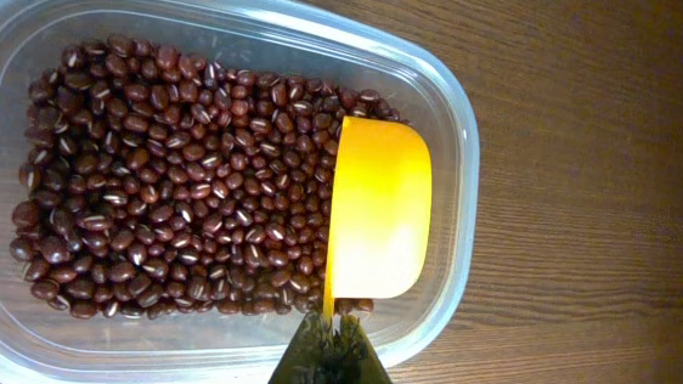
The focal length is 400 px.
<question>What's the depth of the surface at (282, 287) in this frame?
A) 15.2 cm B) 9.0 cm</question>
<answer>A</answer>
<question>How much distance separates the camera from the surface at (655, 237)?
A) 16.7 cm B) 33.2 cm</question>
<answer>B</answer>
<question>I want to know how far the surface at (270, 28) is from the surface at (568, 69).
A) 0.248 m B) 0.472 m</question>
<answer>A</answer>
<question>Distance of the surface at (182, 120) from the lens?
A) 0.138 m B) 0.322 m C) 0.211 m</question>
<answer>A</answer>
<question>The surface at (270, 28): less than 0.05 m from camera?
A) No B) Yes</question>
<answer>A</answer>
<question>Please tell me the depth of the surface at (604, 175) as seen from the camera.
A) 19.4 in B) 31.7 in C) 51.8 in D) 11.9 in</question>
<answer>D</answer>
